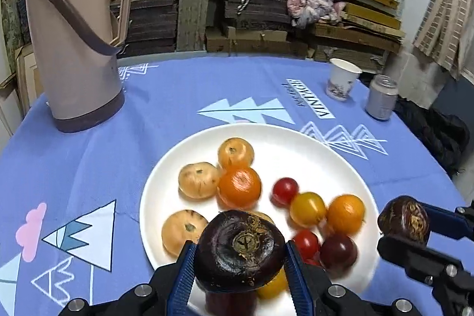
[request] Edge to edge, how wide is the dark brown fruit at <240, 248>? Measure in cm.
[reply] About 4.3 cm.
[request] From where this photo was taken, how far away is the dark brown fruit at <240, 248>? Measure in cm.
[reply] About 11.0 cm.
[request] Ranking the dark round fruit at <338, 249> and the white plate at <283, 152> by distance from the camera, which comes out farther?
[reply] The white plate.
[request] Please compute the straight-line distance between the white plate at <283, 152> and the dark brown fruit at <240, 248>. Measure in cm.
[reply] About 22.6 cm.
